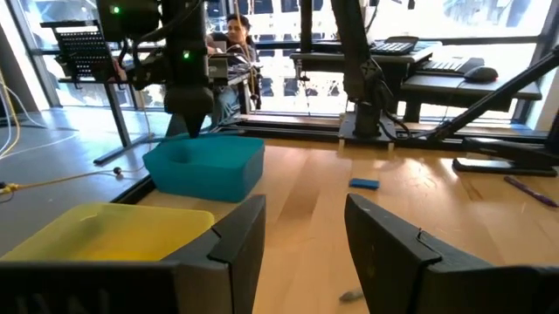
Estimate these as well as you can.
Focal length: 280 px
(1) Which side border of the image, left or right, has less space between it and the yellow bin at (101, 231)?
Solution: left
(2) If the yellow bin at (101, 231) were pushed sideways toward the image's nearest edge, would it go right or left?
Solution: left
